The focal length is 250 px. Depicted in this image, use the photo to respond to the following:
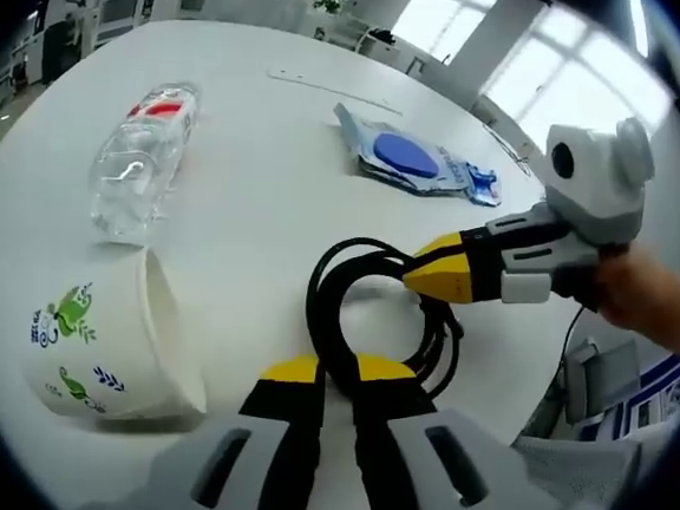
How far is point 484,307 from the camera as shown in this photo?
0.23 m

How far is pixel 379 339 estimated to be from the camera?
16.4 cm

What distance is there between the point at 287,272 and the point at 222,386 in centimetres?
8.4

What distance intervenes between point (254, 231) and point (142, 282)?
107mm

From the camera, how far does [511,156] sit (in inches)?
41.71

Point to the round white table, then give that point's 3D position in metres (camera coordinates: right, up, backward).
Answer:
[250, 154], at (-0.082, 0.092, -0.204)

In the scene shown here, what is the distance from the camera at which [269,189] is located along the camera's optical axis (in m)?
0.19

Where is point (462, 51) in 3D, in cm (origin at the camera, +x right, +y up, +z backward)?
(150.8, 246.3, -198.5)

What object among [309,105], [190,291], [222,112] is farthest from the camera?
[309,105]

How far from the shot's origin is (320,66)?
44.3cm

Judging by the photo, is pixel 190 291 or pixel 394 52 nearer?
pixel 190 291

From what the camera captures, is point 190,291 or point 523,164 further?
point 523,164

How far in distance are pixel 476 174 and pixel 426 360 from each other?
356 millimetres

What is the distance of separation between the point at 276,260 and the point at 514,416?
28.3 cm

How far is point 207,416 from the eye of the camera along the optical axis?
95 mm

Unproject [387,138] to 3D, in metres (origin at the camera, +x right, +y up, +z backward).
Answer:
(0.066, 0.159, -0.311)

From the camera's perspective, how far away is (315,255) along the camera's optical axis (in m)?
0.18

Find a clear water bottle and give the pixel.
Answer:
(136, 164)

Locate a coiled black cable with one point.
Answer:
(366, 307)

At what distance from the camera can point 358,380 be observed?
8.1cm

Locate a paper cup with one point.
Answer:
[108, 337]
